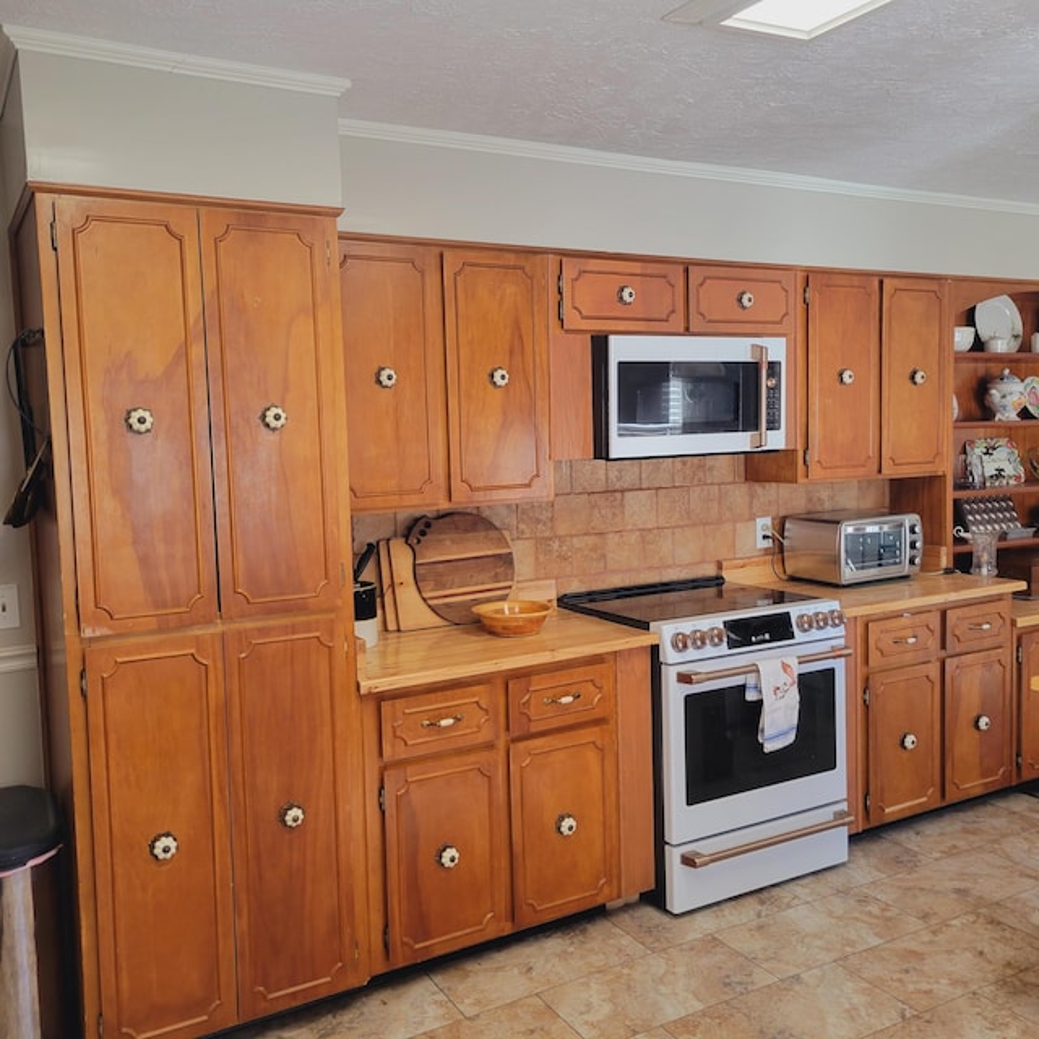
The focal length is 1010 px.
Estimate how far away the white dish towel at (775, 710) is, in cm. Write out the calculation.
Edge pixels: (770, 658), (773, 753)
Actual size: about 30.9 cm
Size in the image = sqrt((773 - 770)^2 + (753 - 658)^2) = 95 px
Distance = focal length * actual size / size in the image = 1010 * 30.9 / 95 = 328.5 cm
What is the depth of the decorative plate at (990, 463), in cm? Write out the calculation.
Edge pixels: (963, 464), (1023, 464)
Actual size: about 26.9 cm
Size in the image = 1023 - 963 = 60 px
Distance = focal length * actual size / size in the image = 1010 * 26.9 / 60 = 452.8 cm
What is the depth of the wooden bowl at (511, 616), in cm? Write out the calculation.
Edge pixels: (472, 611), (551, 607)
Actual size: about 24.9 cm
Size in the image = sqrt((551 - 472)^2 + (611 - 607)^2) = 79 px
Distance = focal length * actual size / size in the image = 1010 * 24.9 / 79 = 318.3 cm
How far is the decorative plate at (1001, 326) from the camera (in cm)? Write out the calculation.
Edge pixels: (999, 295), (999, 352)
Actual size: about 25.6 cm
Size in the image = 352 - 295 = 57 px
Distance = focal length * actual size / size in the image = 1010 * 25.6 / 57 = 453.6 cm
